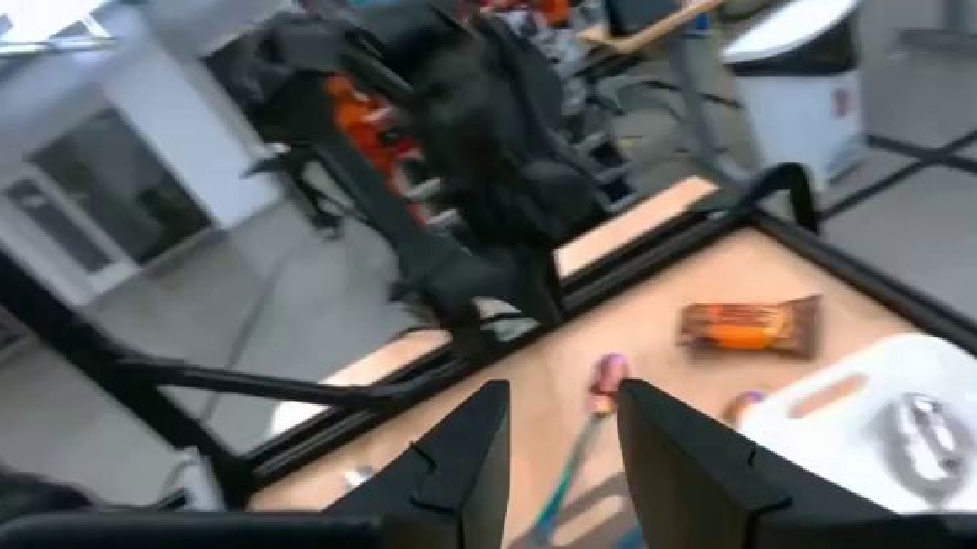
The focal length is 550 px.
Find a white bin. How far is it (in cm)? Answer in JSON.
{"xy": [794, 58], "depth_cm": 178.4}
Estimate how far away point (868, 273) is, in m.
0.488
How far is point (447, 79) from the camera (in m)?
0.355
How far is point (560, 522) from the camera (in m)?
0.374
